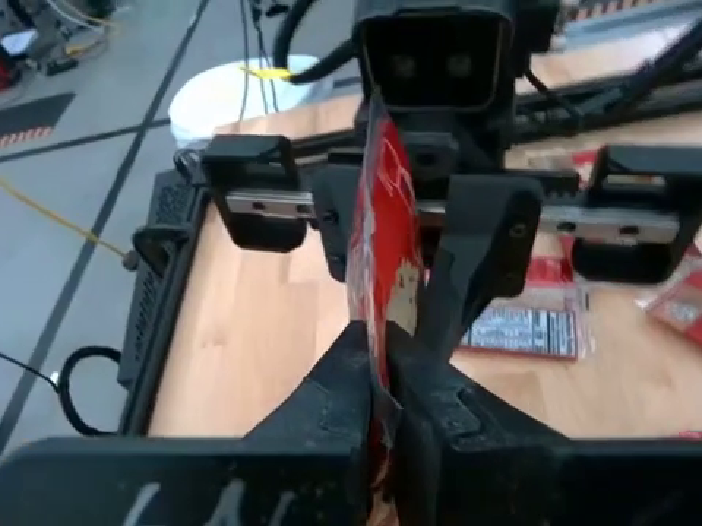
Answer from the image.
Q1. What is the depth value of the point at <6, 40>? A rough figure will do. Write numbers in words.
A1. Three hundred forty-six centimetres

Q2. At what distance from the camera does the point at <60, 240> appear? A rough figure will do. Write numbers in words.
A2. Two hundred four centimetres

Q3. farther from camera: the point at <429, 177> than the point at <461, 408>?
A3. Yes

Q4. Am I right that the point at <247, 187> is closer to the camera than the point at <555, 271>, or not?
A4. Yes

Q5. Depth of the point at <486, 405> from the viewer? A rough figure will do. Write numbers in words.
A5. Seven centimetres

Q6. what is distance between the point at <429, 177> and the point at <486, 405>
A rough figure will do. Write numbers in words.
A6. Twelve centimetres

